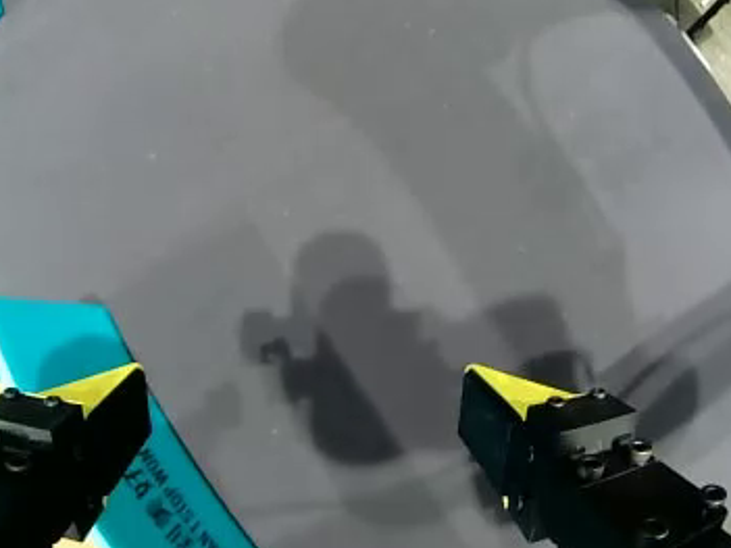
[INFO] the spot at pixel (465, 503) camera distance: 31.4 cm.
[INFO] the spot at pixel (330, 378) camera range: 31.8 cm.
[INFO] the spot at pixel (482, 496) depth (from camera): 31.5 cm.
